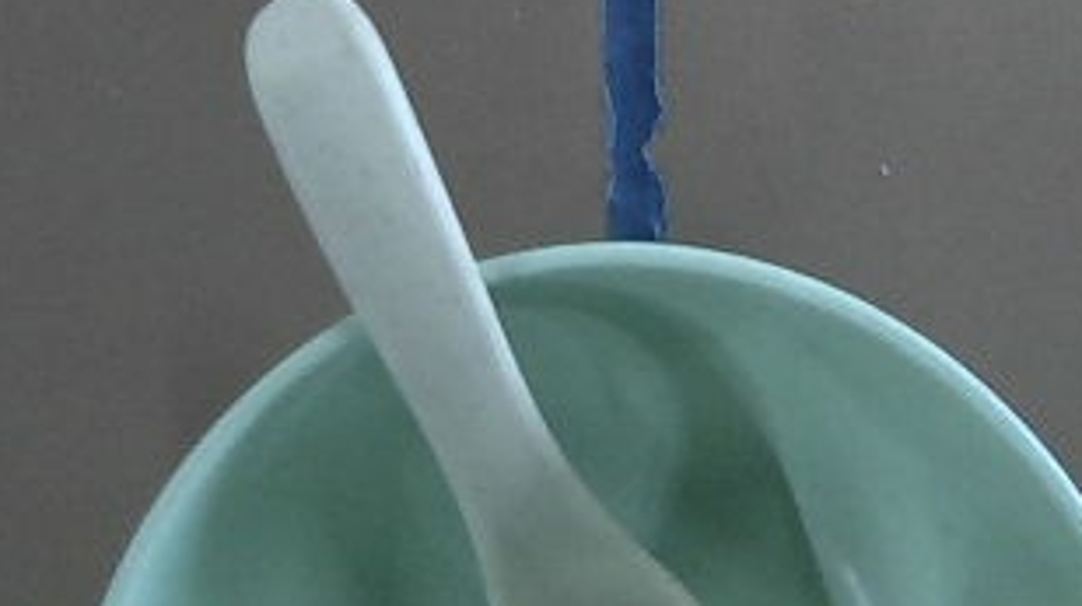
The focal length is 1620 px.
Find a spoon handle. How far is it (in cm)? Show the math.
Position in the image: (362, 194)
Endpoints: (344, 290), (462, 238)
Size in the image = sqrt((462 - 344)^2 + (290 - 238)^2) = 129 px
True size: about 1.8 cm
Depth = focal length * true size / size in the image = 1620 * 1.8 / 129 = 22.6 cm
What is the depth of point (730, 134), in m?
0.270
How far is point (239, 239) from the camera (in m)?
0.270
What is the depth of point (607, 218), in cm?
26.9
